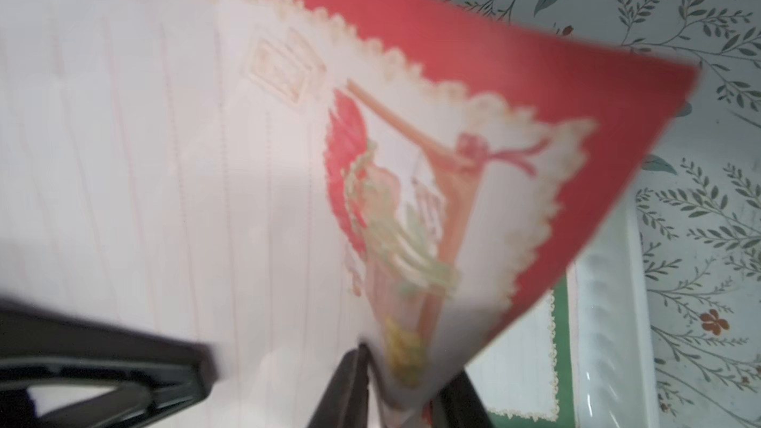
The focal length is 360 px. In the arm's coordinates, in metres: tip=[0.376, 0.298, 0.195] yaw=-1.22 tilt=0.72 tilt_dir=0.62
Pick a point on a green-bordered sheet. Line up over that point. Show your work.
Green-bordered sheet: pixel (528, 367)
Spot straight below the gripper: (406, 370)
Offset right in the image ≈ 0.045 m
Offset up in the image ≈ -0.041 m
Image right, in the arm's axes = (cos(yaw), sin(yaw)) = (cos(-1.22), sin(-1.22)) = (0.344, -0.939)
Image up, in the arm's axes = (-sin(yaw), cos(yaw)) = (0.939, 0.344)
Move = offset right * image right + offset up * image up = 0.045 * (0.344, -0.939) + (-0.041) * (0.939, 0.344) = (-0.023, -0.056) m
Goal = tip + move = (0.376, 0.298) + (-0.023, -0.056) = (0.353, 0.242) m
Length of the move = sqrt((-0.023)^2 + (-0.056)^2) = 0.061 m
Lined up before the move (within 0.02 m)? 0.061 >= 0.02, so no
